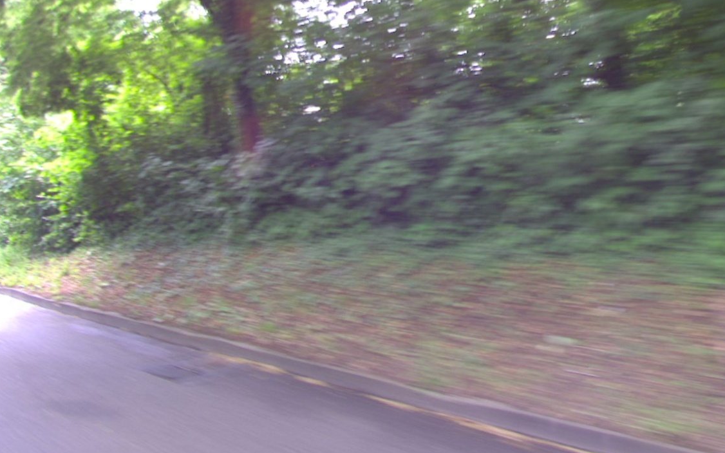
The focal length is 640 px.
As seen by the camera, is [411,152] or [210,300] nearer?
[411,152]

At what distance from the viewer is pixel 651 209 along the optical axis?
20.9 feet

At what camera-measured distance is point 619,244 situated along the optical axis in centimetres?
629

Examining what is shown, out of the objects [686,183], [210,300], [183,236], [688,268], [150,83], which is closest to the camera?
[688,268]

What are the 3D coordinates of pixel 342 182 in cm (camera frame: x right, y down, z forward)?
(-28, -65, 975)

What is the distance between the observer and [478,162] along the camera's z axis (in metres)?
7.55

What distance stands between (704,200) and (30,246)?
56.1ft

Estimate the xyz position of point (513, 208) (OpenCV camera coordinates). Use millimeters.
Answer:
(1793, -200, 7462)

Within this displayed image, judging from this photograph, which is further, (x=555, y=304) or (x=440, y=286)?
(x=440, y=286)

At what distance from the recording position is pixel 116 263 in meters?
13.4

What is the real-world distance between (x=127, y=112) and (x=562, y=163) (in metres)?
12.2

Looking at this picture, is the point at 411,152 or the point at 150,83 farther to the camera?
the point at 150,83

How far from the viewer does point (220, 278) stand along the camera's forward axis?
32.7 feet

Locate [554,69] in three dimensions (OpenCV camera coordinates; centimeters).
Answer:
(290, -230, 938)

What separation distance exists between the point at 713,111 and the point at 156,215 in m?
10.8

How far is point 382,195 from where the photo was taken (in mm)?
8592

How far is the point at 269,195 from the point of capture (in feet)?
36.0

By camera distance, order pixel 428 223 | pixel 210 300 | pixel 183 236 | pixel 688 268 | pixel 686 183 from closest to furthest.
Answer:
pixel 688 268 < pixel 686 183 < pixel 428 223 < pixel 210 300 < pixel 183 236

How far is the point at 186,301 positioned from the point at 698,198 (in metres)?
6.57

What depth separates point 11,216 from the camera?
64.0 feet

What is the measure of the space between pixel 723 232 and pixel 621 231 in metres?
1.03

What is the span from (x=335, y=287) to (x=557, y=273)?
2.84 meters

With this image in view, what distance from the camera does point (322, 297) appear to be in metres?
7.85
